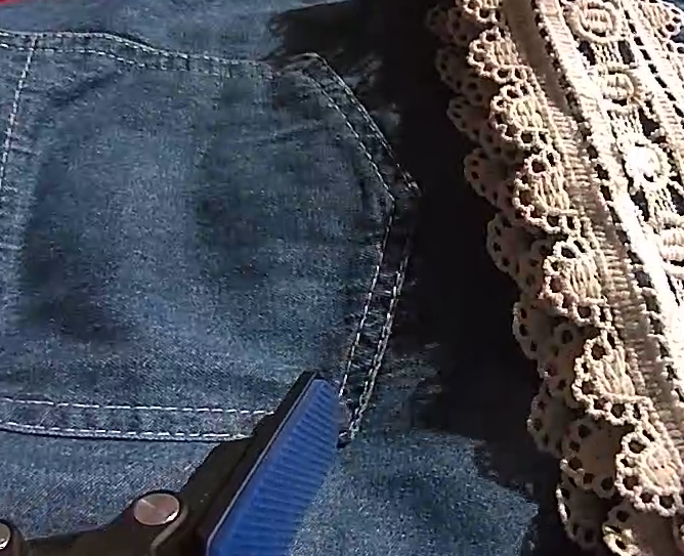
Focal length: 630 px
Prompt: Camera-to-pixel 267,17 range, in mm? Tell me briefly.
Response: Roughly 171 mm.

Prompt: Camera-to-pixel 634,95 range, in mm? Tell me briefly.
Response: Roughly 130 mm.

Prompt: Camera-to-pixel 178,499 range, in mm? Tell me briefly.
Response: Roughly 84 mm.

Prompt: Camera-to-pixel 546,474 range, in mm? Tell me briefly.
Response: Roughly 109 mm.

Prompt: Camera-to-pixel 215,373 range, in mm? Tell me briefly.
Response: Roughly 121 mm.

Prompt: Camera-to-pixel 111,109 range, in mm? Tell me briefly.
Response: Roughly 149 mm.

